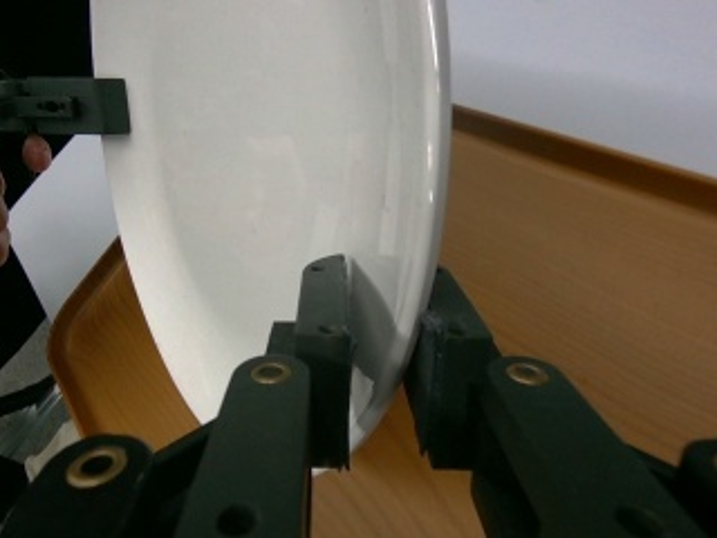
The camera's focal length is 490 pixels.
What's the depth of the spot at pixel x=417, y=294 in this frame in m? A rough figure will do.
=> 0.08
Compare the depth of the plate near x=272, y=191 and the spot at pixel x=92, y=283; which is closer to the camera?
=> plate near x=272, y=191
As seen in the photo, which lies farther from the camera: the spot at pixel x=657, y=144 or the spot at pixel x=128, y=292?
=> spot at pixel x=128, y=292
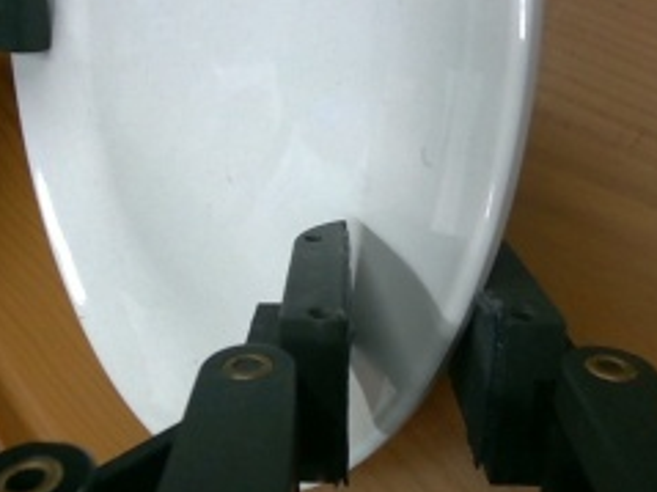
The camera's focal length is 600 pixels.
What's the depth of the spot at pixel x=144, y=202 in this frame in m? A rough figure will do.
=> 0.18
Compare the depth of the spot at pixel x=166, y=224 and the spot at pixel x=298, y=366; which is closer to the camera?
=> spot at pixel x=298, y=366
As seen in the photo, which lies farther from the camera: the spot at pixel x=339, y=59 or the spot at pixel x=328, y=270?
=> spot at pixel x=339, y=59
